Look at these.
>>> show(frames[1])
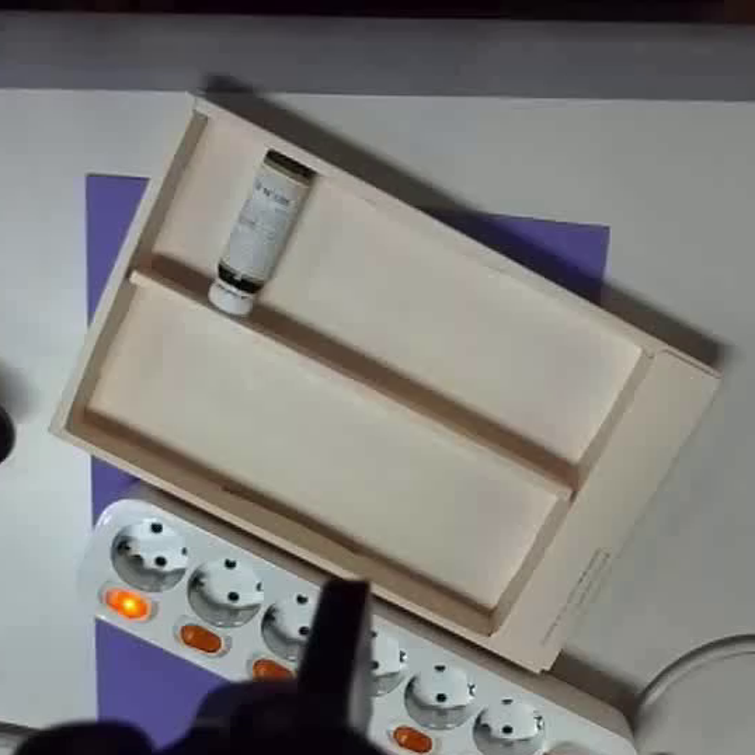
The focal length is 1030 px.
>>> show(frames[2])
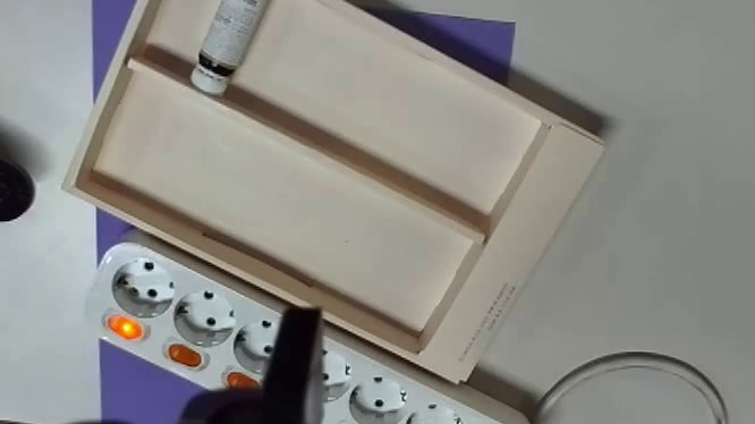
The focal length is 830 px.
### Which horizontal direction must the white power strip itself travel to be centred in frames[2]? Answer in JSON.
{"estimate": "left"}

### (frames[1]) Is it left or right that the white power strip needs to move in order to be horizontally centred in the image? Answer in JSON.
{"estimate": "right"}

